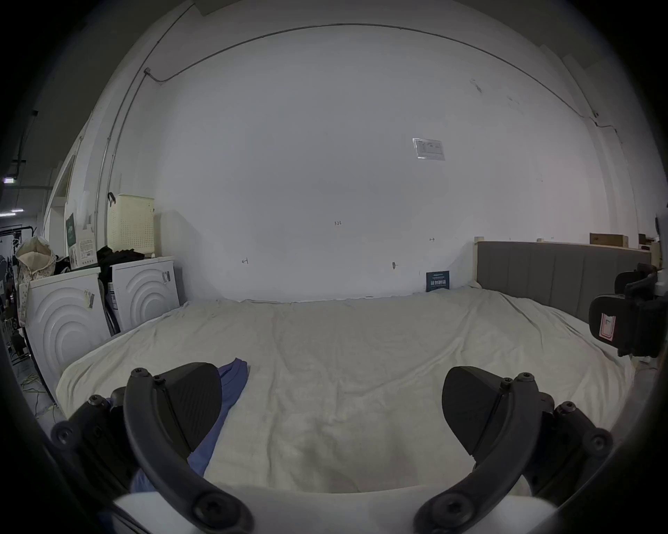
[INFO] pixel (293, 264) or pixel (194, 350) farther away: Pixel (293, 264)
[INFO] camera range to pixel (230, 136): 114.1 centimeters
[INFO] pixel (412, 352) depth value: 51.1 centimeters
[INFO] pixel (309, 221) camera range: 120.1 centimeters
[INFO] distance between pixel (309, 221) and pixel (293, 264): 28.2 centimeters
